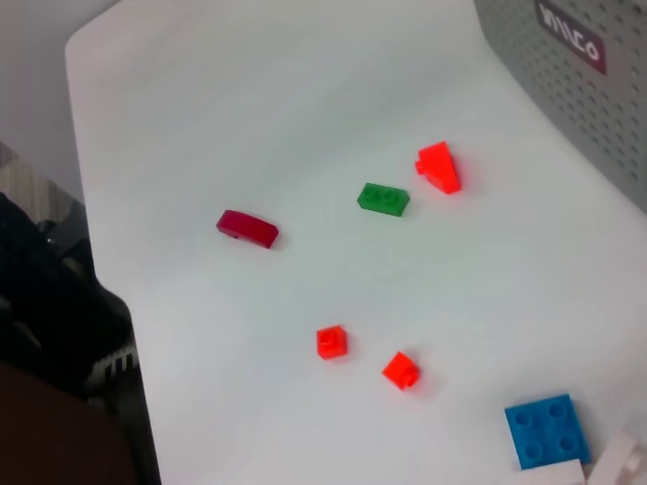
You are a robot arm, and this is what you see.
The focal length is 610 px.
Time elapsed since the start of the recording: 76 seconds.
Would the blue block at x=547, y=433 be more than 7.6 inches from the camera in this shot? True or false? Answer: true
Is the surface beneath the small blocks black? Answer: No, it is not.
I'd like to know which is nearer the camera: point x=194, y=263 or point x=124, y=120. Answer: point x=194, y=263
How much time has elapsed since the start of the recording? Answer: 76 seconds.
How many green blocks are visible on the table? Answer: There is one green block on the table.
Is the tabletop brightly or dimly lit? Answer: It is brightly lit.
